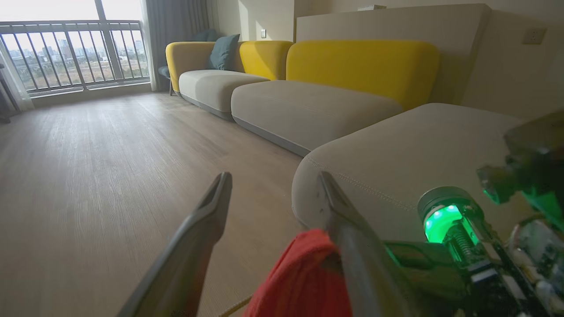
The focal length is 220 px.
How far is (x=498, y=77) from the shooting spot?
132.5 cm

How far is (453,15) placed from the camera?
1.18m

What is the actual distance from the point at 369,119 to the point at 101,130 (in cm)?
202.4

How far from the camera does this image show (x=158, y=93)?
2.88 metres

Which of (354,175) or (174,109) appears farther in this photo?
(174,109)

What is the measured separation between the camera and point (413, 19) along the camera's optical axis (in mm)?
1325

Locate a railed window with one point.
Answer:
[70, 48]

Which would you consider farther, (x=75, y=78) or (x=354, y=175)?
(x=75, y=78)

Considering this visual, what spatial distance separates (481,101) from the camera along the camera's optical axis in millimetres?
1422

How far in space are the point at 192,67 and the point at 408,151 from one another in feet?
8.43

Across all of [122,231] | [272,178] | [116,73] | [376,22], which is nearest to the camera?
[122,231]

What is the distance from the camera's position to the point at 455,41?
1.20 metres

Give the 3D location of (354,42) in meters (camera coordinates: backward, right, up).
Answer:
(-1.400, 0.493, 0.723)

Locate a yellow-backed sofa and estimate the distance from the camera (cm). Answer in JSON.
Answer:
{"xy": [361, 66], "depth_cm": 136.9}

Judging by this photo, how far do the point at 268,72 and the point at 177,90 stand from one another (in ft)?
4.10

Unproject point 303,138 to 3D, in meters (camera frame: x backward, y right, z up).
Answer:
(-1.204, 0.132, 0.072)

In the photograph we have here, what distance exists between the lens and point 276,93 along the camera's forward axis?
1.37 metres

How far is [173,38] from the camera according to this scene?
3.02m

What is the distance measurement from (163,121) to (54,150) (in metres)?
0.76
